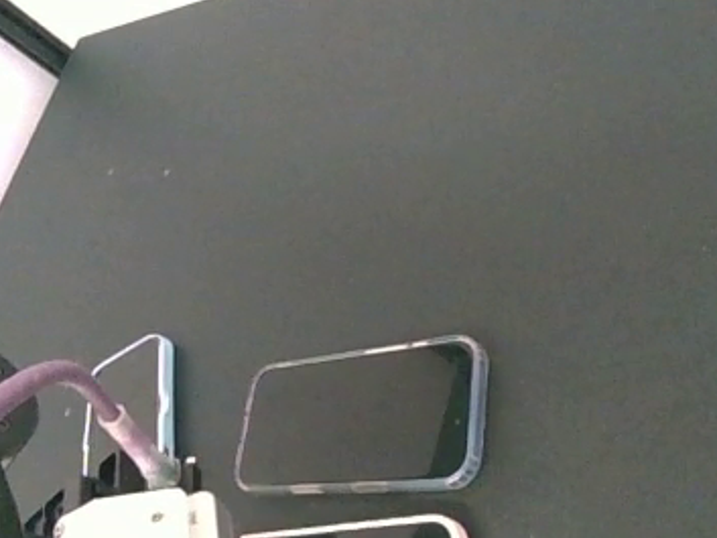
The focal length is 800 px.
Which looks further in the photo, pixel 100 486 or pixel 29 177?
pixel 29 177

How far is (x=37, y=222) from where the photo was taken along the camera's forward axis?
74.4cm

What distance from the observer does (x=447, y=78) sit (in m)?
0.497

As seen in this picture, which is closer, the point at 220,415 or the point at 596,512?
the point at 596,512

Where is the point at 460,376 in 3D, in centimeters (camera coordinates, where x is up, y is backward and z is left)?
(-5.2, -38.2, -4.9)

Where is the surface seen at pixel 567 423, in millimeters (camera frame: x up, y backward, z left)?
(-68, -350, -93)

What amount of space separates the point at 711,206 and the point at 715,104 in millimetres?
55

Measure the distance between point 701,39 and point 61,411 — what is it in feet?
1.589

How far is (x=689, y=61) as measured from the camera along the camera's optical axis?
399mm

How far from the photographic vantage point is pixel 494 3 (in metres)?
0.503

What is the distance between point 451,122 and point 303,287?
13.2 cm

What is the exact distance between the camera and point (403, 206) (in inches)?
18.51

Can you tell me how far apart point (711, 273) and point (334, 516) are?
21.4 cm

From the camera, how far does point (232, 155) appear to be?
59.9 centimetres

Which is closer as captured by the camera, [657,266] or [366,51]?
[657,266]

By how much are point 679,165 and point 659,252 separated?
46 millimetres

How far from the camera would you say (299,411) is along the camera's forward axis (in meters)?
0.434

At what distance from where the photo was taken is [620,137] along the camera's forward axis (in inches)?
15.85

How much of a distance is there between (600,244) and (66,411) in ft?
1.327

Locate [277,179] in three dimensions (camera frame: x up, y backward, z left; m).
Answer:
(0.061, -0.553, 0.056)

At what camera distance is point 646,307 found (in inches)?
13.89

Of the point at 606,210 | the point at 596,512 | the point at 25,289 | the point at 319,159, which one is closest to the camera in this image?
the point at 596,512

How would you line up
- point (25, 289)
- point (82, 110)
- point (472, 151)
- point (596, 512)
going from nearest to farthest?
point (596, 512) → point (472, 151) → point (25, 289) → point (82, 110)
